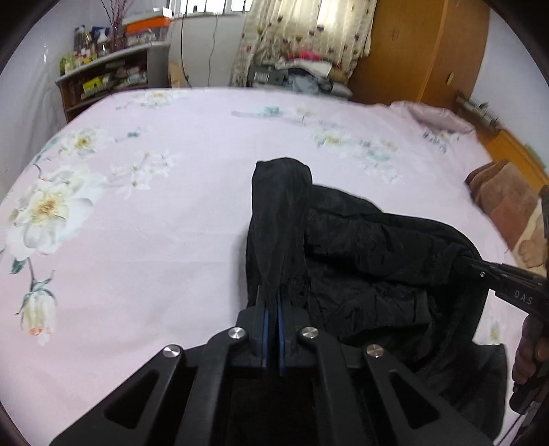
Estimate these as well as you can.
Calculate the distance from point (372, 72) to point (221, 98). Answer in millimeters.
1275 mm.

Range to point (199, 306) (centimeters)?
18.2 cm.

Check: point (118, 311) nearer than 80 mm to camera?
No.

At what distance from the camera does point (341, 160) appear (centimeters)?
39.7 cm.

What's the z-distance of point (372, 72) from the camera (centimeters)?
105.3 cm.

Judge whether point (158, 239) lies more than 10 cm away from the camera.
Yes.

